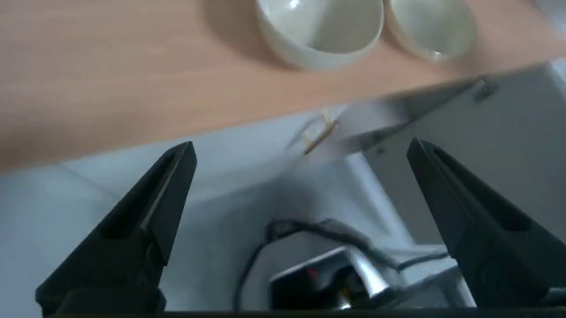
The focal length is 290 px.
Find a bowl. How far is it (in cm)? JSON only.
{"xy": [321, 32], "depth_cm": 36.4}
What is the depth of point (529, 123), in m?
0.573
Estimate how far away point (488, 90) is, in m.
0.621
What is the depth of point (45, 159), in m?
0.242
